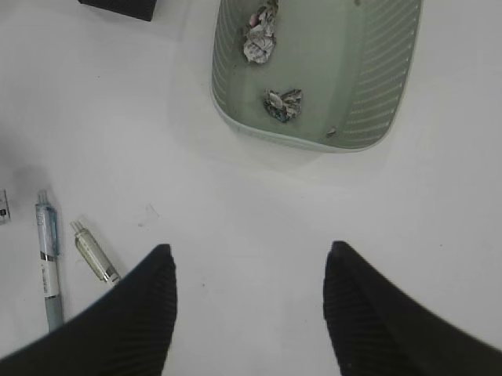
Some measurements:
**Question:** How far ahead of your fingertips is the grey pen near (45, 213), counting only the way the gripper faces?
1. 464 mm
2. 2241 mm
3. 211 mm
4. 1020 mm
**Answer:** 3

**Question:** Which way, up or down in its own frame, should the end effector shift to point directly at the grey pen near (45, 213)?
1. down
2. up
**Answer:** 1

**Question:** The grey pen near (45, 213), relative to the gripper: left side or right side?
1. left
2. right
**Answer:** 1

